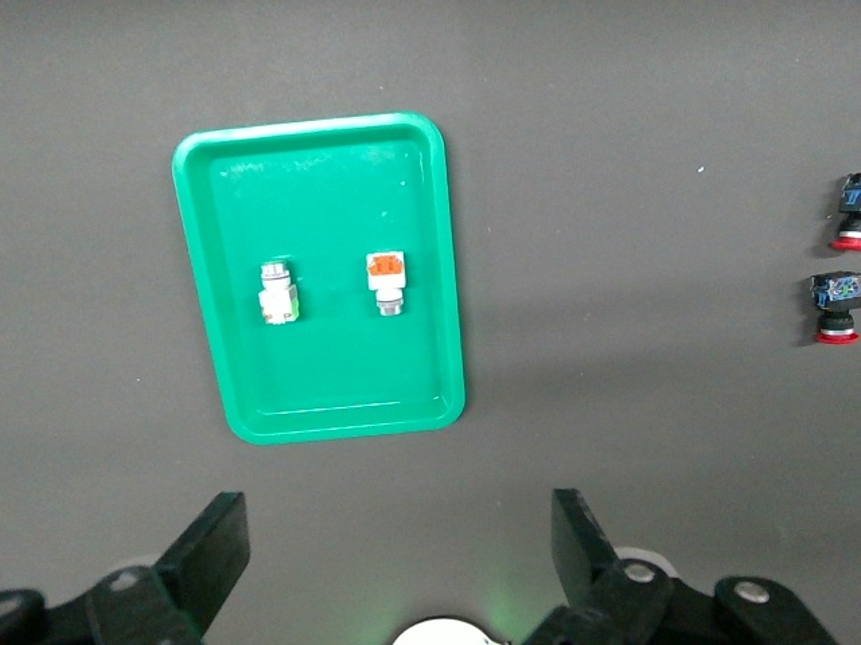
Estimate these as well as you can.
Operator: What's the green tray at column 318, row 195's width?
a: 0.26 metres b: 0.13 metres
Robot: a
